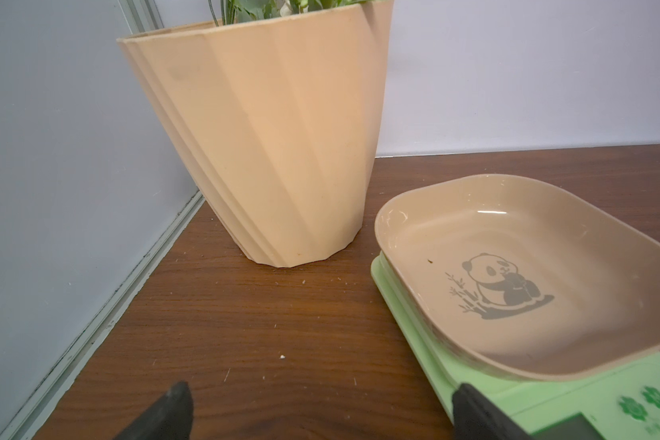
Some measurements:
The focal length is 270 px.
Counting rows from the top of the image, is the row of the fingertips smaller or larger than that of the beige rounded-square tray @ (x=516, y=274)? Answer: larger
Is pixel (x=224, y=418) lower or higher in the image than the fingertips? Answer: lower
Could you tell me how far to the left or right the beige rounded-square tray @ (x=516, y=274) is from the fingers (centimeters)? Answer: 13.7cm right
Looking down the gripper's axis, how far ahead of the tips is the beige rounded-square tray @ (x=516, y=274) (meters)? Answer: about 0.093m
